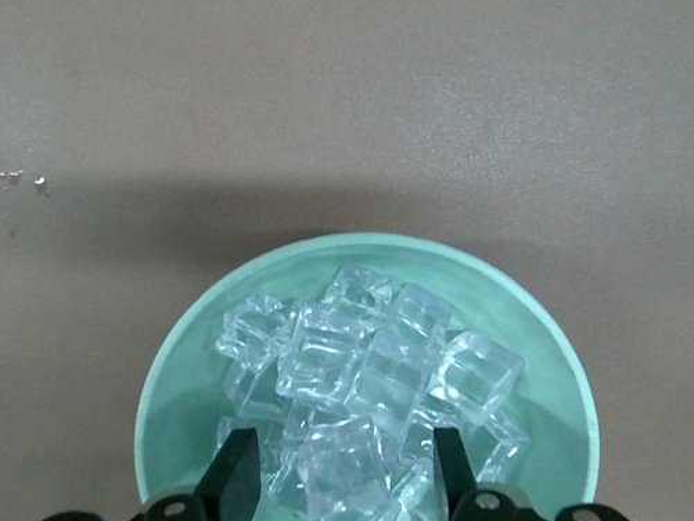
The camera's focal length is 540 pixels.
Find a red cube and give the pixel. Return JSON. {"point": null}
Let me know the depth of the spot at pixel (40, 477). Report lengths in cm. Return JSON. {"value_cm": 22.0}
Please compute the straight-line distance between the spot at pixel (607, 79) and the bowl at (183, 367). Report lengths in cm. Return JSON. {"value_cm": 17.2}
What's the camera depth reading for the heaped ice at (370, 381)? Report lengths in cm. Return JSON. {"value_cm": 17.6}
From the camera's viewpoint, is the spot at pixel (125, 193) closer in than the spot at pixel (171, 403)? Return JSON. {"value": false}
